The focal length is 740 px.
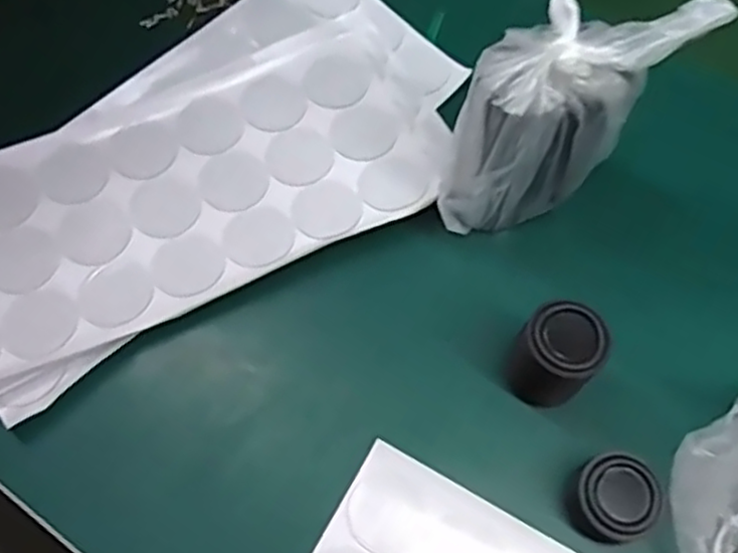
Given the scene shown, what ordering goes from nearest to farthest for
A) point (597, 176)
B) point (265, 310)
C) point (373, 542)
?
point (373, 542) < point (265, 310) < point (597, 176)

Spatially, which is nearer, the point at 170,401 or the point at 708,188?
the point at 170,401

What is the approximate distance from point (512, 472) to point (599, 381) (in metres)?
0.067

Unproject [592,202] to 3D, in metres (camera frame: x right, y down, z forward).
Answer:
(0.133, -0.044, 0.438)

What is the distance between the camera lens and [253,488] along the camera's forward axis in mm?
365

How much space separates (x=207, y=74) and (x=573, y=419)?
0.295 m

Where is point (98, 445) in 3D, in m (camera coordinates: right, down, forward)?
(-0.135, 0.084, 0.367)

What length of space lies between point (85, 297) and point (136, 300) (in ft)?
0.094

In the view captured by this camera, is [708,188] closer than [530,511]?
No

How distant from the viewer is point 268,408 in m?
0.378

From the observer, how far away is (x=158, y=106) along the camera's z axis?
44.5cm

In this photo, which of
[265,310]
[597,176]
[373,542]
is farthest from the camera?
[597,176]

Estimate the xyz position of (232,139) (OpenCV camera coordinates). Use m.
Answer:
(-0.081, -0.081, 0.437)

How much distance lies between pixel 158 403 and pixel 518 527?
7.45 inches

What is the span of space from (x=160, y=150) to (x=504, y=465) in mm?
262

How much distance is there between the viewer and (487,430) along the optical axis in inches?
15.12

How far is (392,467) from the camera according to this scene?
0.365 meters

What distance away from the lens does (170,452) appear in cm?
36.8

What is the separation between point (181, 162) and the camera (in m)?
0.431

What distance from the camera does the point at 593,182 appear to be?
1.469 ft

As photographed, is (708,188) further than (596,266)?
Yes

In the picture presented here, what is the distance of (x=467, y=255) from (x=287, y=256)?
9.9cm

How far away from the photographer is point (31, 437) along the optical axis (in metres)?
0.368
